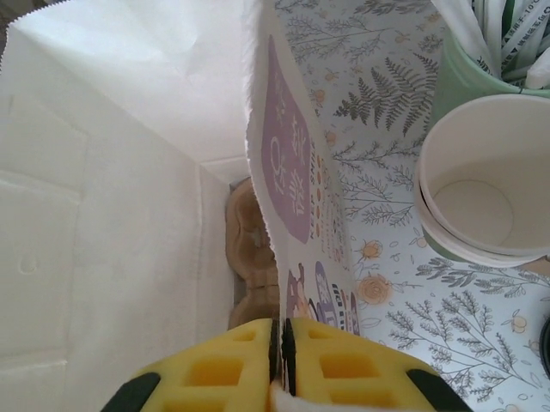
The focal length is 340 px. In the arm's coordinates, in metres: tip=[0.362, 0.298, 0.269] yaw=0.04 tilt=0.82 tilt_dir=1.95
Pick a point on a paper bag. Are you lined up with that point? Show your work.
Paper bag: at (136, 100)
Where the gripper would land if lowered vertically: (369, 321)
Gap right in the image ≈ -0.100 m
Gap up in the image ≈ 0.126 m
Image right, in the arm's axes = (cos(yaw), sin(yaw)) = (cos(0.04), sin(0.04)) = (0.999, 0.040)
Image up, in the arm's axes = (-sin(yaw), cos(yaw)) = (-0.040, 0.999)
Move = gap right · image right + gap up · image up = -0.100 · (0.999, 0.040) + 0.126 · (-0.040, 0.999) = (-0.105, 0.122) m
New position = tip + move = (0.362, 0.298) + (-0.105, 0.122) = (0.257, 0.420) m
Distance to move = √((-0.105)² + 0.122²) = 0.161 m
Lined up (within 0.02 m)? 0.161 ≥ 0.02, so no
